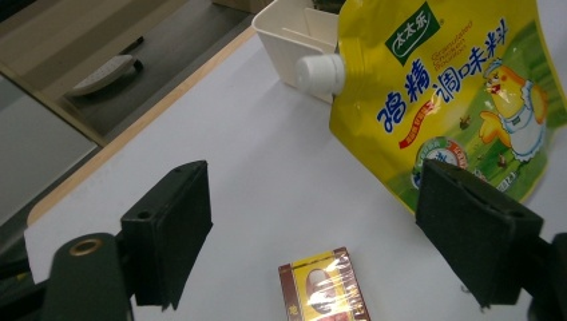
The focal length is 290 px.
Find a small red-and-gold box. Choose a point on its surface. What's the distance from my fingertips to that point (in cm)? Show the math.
Where the fingertips would meet: at (308, 179), depth ≈ 11.4 cm
Small red-and-gold box: at (325, 288), depth ≈ 22.1 cm
Ahead = object depth - fingertip depth = 22.1 - 11.4 = 10.7 cm
Right of the fingertips ≈ 2.2 cm
Down from the fingertips ≈ 9.0 cm
Straight-line distance = √(ahead² + right² + down²) = √(10.7² + 2.2² + 9.0²) = 14.2 cm
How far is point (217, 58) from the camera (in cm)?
51.9
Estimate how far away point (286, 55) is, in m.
0.327
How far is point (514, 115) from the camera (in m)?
0.203
